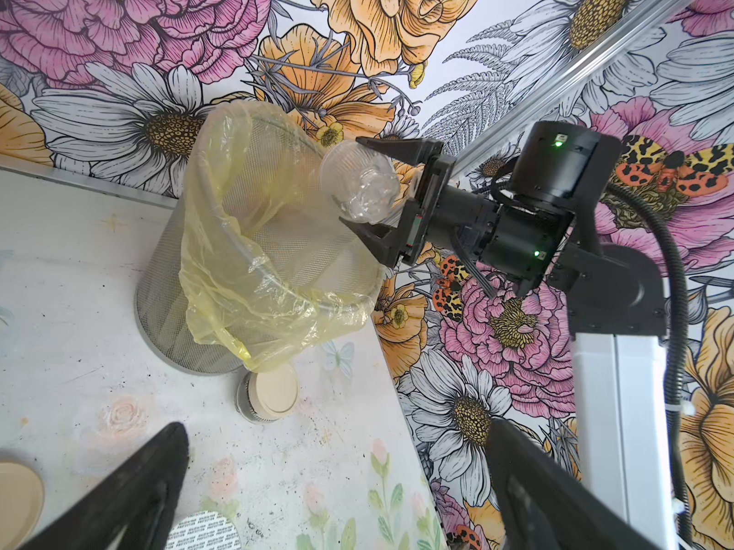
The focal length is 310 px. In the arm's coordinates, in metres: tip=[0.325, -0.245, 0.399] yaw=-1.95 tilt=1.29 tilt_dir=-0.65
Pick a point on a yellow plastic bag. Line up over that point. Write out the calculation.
Yellow plastic bag: pixel (245, 266)
Where the gripper would land: (86, 517)
Offset right in the picture ≈ 0.000 m
Offset up in the picture ≈ 0.141 m
Picture right, in the arm's axes = (cos(yaw), sin(yaw)) = (cos(-1.95), sin(-1.95)) = (-0.370, -0.929)
Picture up, in the arm's axes = (-sin(yaw), cos(yaw)) = (0.929, -0.370)
Move = offset right × picture right + offset up × picture up = 0.000 × (-0.370, -0.929) + 0.141 × (0.929, -0.370) = (0.131, -0.052) m
Goal = tip + move = (0.325, -0.245) + (0.131, -0.052) = (0.456, -0.297) m
Length of the move = √(0.131² + (-0.052)²) = 0.141 m
Lined up to begin with (within 0.02 m)? 0.141 ≥ 0.02, so no
